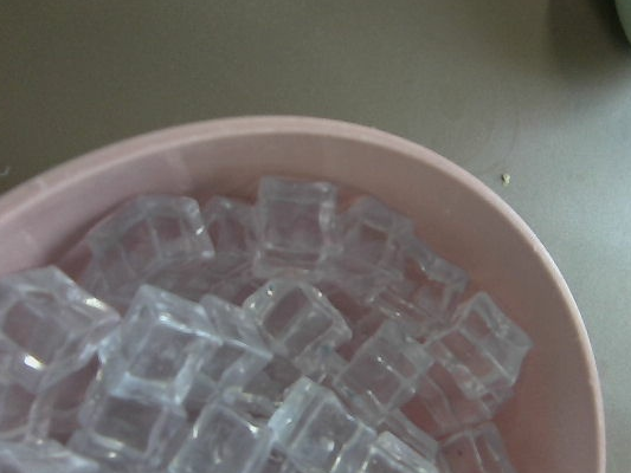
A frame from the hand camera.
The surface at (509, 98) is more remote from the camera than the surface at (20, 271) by 14.2 cm.
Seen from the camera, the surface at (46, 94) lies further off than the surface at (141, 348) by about 4.4 cm.
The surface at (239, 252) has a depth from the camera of 15.5 cm.
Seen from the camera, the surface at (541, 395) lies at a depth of 16.9 cm.
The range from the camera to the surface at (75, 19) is 18.6 cm.
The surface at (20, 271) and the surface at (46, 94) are 8.0 cm apart.
